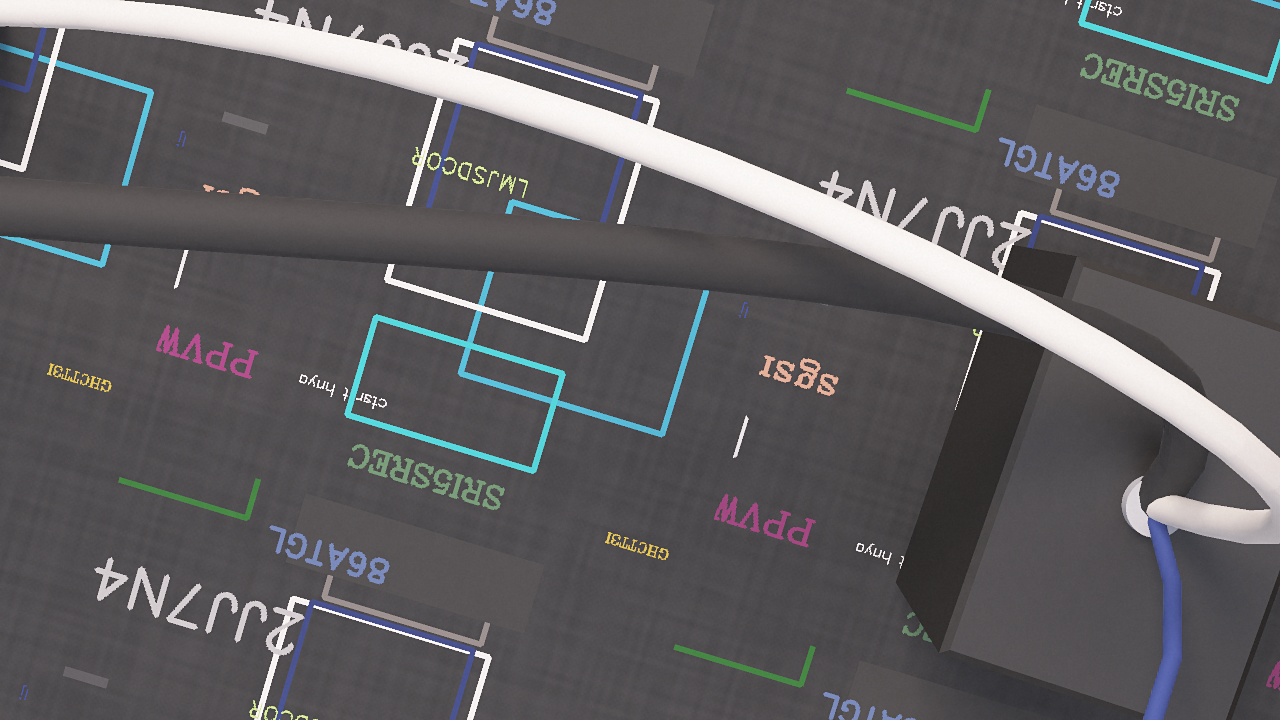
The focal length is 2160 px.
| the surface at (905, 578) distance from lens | 63.4 cm |
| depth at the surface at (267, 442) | 64.8 cm |
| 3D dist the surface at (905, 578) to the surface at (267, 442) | 19.4 cm |
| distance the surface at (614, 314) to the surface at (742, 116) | 7.0 cm |
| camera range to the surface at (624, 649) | 65.2 cm |
